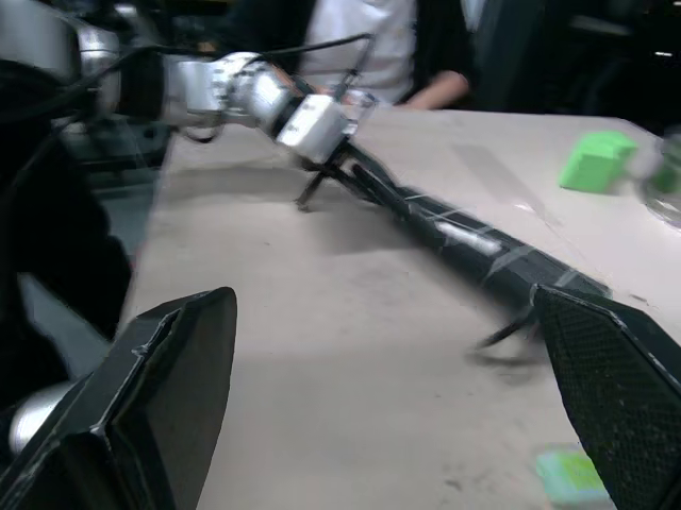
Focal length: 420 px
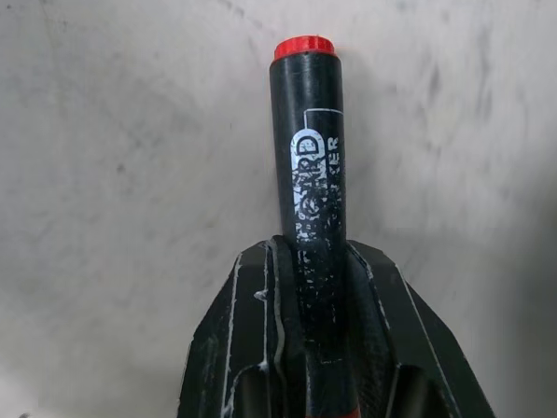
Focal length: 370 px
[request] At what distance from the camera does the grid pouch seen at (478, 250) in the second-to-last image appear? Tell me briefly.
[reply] Roughly 0.311 m.
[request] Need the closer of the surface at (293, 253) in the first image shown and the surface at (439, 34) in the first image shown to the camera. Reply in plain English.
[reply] Going with the surface at (293, 253) in the first image shown.
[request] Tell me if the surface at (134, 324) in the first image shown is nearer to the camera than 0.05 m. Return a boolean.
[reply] False
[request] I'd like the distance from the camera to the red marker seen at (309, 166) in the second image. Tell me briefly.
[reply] Looks like 0.085 m.
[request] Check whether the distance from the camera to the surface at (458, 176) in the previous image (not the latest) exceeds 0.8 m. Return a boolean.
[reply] False
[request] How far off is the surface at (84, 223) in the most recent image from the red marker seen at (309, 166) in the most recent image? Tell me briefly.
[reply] Roughly 0.061 m.
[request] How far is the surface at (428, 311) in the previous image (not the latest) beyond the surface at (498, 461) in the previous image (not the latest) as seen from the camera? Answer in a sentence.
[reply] Depth difference is 0.085 m.
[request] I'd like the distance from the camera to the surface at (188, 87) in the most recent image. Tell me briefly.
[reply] Close to 0.100 m.
